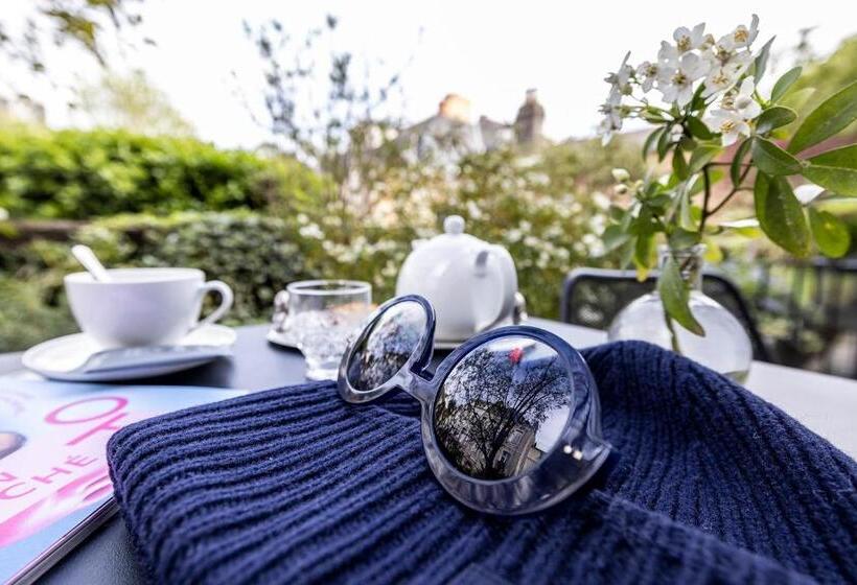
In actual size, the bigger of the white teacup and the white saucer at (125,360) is the white saucer.
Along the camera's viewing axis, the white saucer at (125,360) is 0.37 meters out.
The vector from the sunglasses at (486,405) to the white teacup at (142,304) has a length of 0.30 meters.
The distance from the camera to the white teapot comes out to 0.42 meters.
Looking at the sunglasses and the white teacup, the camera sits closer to the sunglasses.
